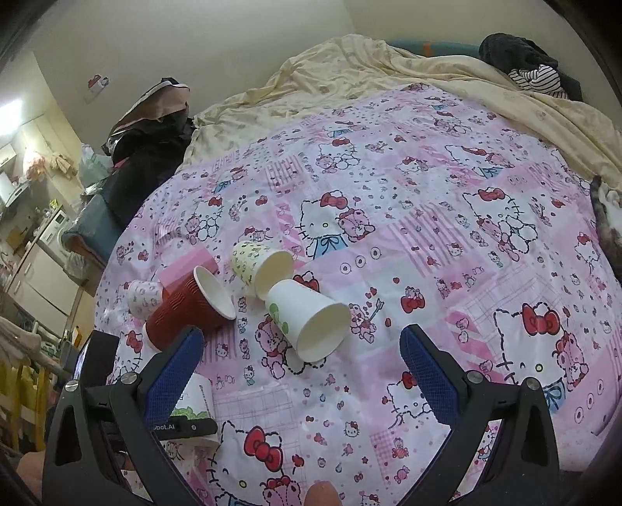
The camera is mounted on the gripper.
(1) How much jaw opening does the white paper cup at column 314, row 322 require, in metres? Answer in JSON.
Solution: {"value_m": 0.059}
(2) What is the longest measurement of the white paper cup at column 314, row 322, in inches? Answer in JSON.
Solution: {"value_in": 3.8}
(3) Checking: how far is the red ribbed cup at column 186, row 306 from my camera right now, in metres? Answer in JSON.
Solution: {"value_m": 0.267}
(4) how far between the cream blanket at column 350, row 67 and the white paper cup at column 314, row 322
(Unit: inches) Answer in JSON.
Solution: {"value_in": 52.8}
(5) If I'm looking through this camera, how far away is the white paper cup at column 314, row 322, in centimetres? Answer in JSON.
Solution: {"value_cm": 21.6}
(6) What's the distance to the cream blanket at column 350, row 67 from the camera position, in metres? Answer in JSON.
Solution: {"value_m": 0.963}
